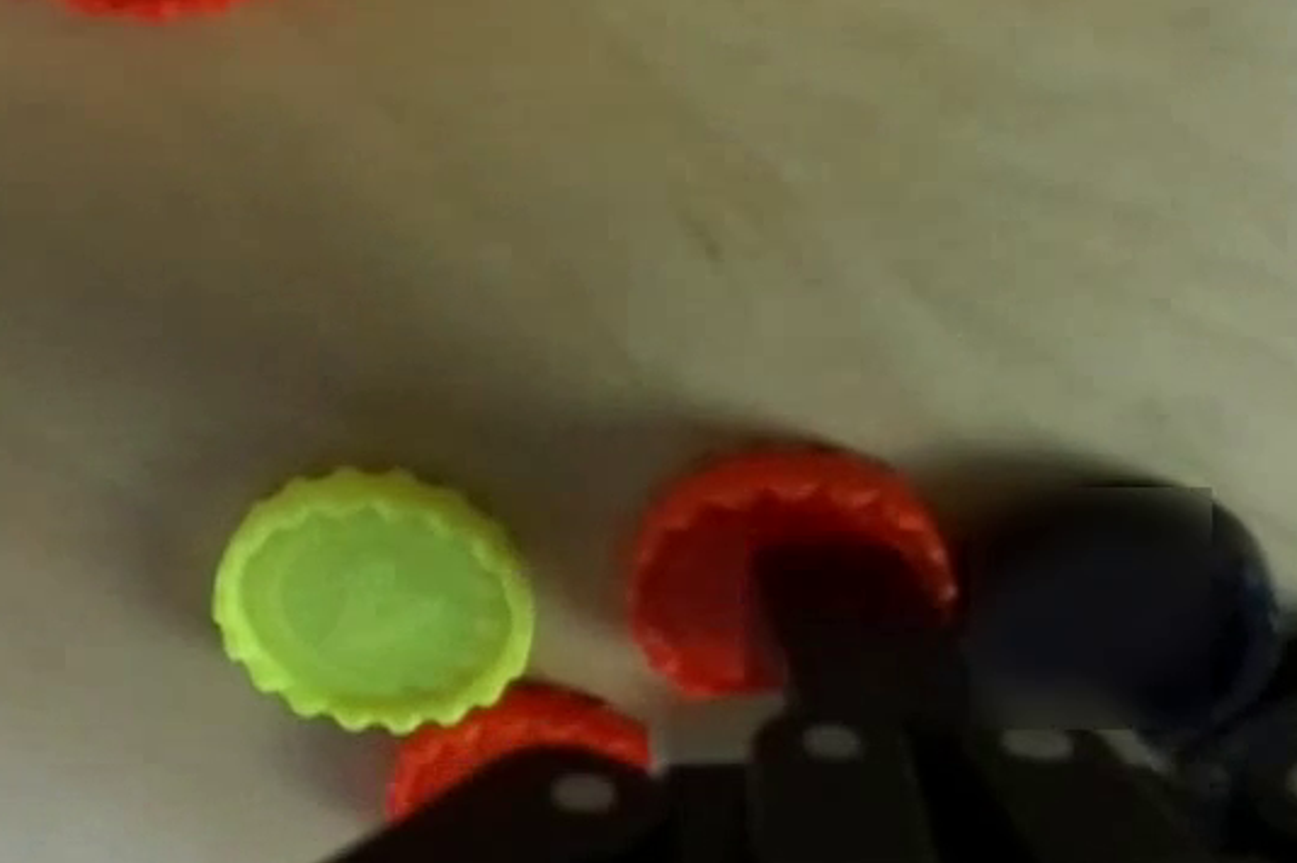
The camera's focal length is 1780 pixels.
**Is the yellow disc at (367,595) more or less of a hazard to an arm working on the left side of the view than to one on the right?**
More.

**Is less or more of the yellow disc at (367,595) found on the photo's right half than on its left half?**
Less.

